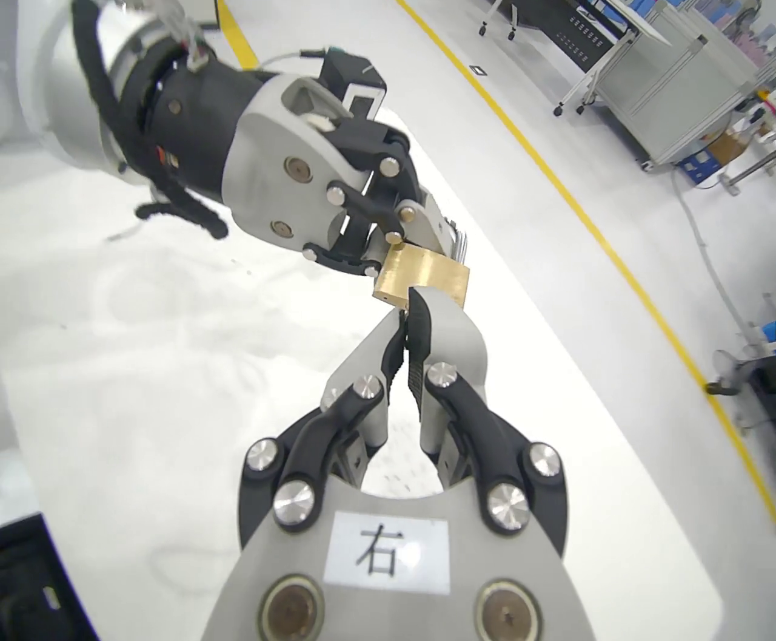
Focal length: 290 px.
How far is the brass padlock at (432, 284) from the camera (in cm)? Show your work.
Physical size ~ 4.5 cm
Edge pixels: (381, 269), (465, 295)
Size in pixels = sqrt((465 - 381)**2 + (295 - 269)**2) = 88 px
Depth = focal length * physical size / size in pixels = 290 * 4.5 / 88 = 14.8 cm
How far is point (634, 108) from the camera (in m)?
2.213
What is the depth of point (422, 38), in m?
2.097
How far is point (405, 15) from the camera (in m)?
2.183
